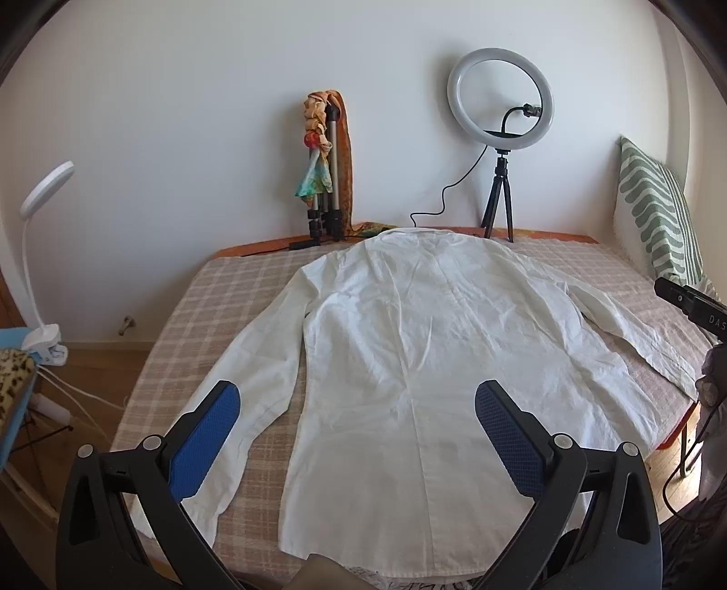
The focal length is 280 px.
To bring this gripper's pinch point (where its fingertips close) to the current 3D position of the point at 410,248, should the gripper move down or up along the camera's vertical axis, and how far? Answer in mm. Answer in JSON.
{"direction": "up", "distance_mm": 129}

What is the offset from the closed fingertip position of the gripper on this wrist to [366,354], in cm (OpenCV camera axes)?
(1.0, 2.7, 17.6)

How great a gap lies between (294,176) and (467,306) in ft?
1.454

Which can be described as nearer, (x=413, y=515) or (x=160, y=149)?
(x=413, y=515)

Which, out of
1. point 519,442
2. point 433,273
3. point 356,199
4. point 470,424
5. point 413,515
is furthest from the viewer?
point 356,199

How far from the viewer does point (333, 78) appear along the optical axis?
435 mm

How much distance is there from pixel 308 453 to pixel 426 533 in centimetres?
12.5

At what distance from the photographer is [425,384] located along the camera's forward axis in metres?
0.275

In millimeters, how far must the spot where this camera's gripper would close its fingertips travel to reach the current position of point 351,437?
137

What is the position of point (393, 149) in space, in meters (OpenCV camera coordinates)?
(0.076, -0.325, 0.542)

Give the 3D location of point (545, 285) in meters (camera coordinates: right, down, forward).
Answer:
(0.307, -0.022, 0.381)

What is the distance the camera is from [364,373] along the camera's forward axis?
0.937 feet

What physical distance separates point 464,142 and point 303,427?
2.098 feet

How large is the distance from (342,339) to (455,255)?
0.293m

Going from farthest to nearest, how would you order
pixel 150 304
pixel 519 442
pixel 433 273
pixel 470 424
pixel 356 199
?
pixel 150 304 → pixel 356 199 → pixel 433 273 → pixel 470 424 → pixel 519 442

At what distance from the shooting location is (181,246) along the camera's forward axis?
24.14 inches

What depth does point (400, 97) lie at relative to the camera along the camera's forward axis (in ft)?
1.547

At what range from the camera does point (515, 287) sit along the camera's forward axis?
1.339 feet

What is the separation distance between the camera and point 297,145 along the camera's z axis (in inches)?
20.31

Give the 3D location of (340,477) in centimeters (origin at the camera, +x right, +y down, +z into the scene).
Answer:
(-1.5, 15.0, 20.0)

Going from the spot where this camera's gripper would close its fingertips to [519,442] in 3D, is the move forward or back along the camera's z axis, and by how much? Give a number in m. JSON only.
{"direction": "back", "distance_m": 0.063}

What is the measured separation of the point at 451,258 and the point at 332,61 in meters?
0.472

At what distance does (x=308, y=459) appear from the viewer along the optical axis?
0.213m

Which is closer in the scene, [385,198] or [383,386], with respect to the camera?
[383,386]

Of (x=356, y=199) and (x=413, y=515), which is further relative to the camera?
(x=356, y=199)

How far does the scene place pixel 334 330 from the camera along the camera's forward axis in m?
0.327

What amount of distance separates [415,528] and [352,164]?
24.31 inches
